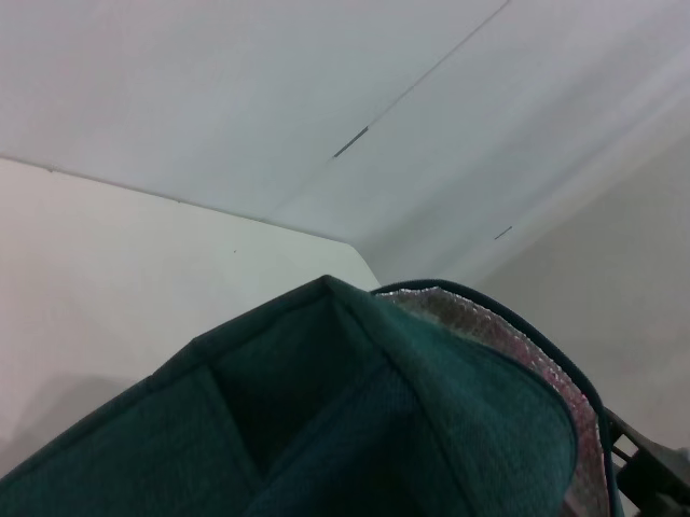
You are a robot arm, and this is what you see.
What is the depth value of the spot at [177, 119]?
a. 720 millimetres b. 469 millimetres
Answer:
b.
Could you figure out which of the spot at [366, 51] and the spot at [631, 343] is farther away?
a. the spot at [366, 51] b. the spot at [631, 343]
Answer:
b.
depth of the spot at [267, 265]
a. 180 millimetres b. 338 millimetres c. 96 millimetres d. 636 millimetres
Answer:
d.
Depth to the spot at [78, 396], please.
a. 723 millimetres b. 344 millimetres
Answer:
b.
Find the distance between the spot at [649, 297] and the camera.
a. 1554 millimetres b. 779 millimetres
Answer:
a.
